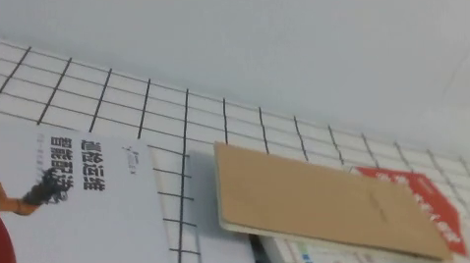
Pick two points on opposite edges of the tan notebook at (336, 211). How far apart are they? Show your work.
True size ≈ 21.6 cm
Endpoints: (219, 185), (439, 234)
Size in the image = √((439 − 219)² + (234 − 185)²) = 225 px
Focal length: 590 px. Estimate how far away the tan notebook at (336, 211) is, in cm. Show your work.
Depth = focal length × true size / size in the image = 590 × 21.6 / 225 = 56.6 cm
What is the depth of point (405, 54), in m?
0.749
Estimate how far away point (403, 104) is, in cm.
79.3
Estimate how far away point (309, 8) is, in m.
0.708
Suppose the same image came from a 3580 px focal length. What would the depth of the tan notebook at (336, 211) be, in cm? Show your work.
Depth = focal length × true size / size in the image = 3580 × 21.6 / 225 = 343.7 cm
